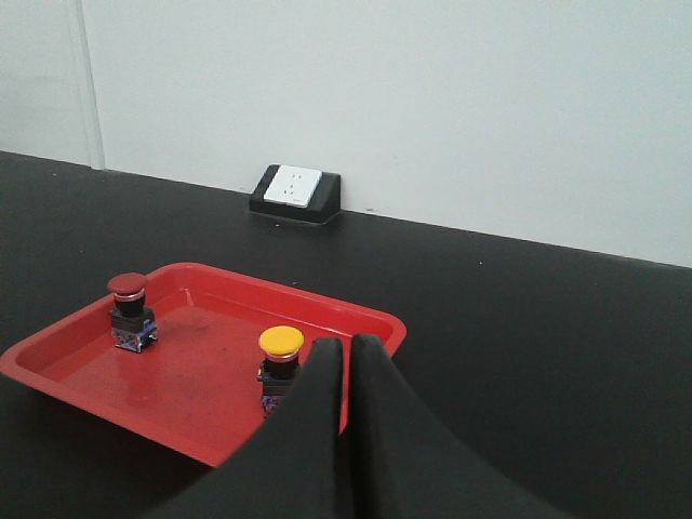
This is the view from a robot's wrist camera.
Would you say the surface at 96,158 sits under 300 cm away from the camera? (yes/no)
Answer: Yes
